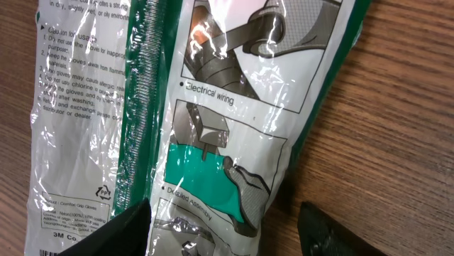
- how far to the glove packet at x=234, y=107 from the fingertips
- About 1.8 inches
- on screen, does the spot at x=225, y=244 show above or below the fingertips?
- Below
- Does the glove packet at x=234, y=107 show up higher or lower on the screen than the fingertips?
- Higher
